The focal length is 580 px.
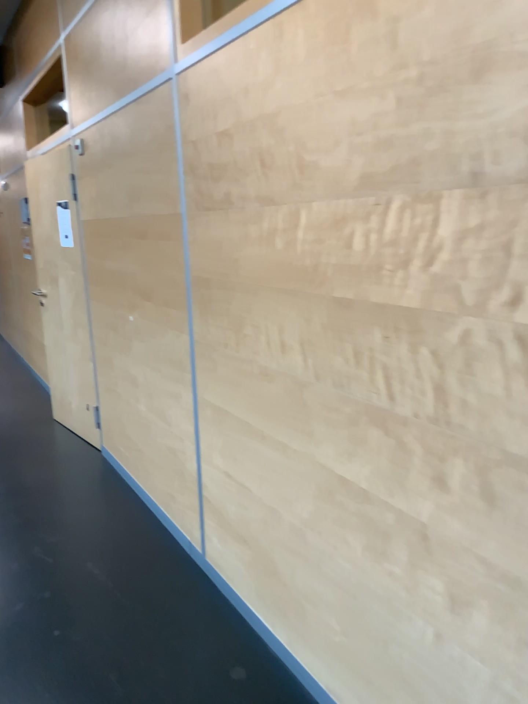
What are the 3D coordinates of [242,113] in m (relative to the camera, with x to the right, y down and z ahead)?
(-0.06, -0.72, 1.81)

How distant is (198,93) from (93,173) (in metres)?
1.46

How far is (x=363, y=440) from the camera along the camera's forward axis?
1495mm

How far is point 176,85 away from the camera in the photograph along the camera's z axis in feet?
7.13

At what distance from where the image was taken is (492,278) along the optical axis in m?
1.09

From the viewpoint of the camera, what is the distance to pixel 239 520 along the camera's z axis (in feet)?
7.29

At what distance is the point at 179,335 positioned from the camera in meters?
2.51

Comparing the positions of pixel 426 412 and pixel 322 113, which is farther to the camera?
pixel 322 113

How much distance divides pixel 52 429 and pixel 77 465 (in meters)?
0.80

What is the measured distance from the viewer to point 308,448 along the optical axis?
173 cm

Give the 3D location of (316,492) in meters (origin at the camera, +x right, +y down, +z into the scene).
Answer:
(0.16, 0.44, 1.73)

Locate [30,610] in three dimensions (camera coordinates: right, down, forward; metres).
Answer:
(-0.93, 1.07, 2.33)

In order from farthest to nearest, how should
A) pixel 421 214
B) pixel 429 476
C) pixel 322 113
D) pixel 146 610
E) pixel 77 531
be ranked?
pixel 77 531, pixel 146 610, pixel 322 113, pixel 429 476, pixel 421 214

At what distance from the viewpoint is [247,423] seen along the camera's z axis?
2051 mm

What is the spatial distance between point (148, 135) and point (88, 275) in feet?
4.35

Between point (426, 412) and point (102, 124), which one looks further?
point (102, 124)

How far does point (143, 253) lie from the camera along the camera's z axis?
109 inches

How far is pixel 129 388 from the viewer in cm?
325

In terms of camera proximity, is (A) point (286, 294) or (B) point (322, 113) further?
(A) point (286, 294)

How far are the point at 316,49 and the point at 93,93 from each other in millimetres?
2093

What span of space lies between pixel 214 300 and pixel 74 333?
87.5 inches

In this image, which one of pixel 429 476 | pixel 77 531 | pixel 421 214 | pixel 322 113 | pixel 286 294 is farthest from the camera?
pixel 77 531

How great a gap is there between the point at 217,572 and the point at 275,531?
2.10 ft
